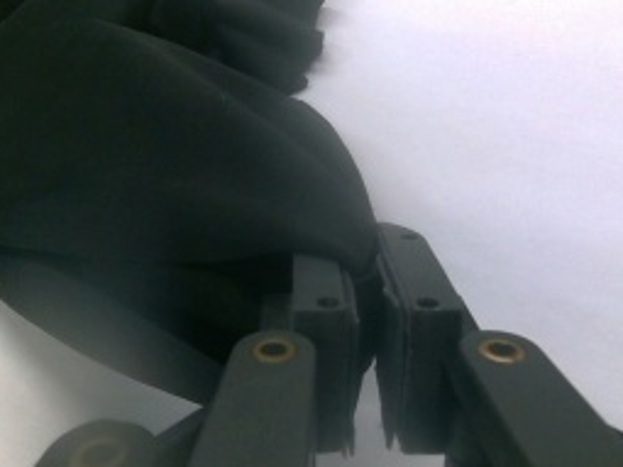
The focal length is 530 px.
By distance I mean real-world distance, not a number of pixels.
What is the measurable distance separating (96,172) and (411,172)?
11.4 cm

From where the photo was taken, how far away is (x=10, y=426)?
149 mm

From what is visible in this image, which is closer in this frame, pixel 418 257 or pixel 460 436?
pixel 460 436

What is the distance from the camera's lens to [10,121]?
0.15 meters

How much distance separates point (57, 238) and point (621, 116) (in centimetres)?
20.2

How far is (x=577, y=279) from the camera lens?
0.16 meters

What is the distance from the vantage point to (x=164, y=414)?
0.478 feet

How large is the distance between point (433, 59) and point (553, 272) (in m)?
0.12

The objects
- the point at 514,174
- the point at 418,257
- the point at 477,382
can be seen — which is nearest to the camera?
the point at 477,382

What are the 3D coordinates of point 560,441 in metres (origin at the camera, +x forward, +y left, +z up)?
(0.054, -0.025, -0.021)

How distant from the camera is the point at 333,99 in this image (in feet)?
0.75

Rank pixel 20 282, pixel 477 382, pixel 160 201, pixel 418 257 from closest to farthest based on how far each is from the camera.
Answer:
1. pixel 477 382
2. pixel 418 257
3. pixel 160 201
4. pixel 20 282

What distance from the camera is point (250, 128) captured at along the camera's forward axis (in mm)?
123

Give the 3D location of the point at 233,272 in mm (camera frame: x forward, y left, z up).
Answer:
(115, 17, -8)

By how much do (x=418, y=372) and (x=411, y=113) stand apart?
0.16 meters

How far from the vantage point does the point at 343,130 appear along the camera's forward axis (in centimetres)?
21.6

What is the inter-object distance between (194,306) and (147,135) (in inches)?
1.63

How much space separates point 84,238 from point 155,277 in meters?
0.02

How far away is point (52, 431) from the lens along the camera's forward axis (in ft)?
0.48

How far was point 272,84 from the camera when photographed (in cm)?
23.1

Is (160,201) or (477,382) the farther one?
(160,201)

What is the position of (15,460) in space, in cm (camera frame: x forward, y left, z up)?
(14.3, 8.0, -6.2)

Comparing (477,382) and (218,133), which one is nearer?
(477,382)
